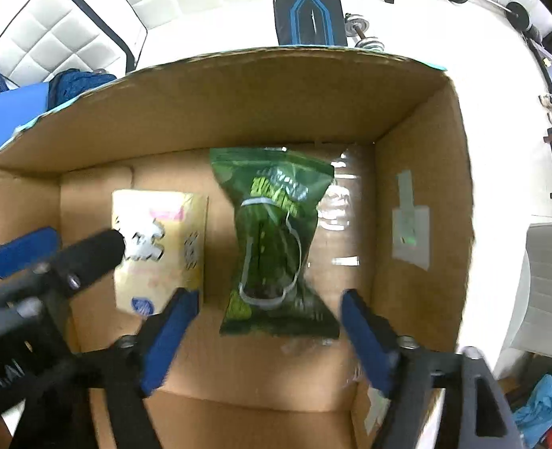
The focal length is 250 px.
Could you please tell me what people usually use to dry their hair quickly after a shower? A hair dryer
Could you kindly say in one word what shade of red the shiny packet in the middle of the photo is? Green
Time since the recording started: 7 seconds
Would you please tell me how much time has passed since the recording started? 7 seconds have passed since the recording started.
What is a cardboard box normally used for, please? Storing or shipping things
How far off is the tissue pack at column 163, row 247 from whoever took this picture? Give it in centimetres. 14.0cm
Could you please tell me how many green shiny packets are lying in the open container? There is one green shiny packet.
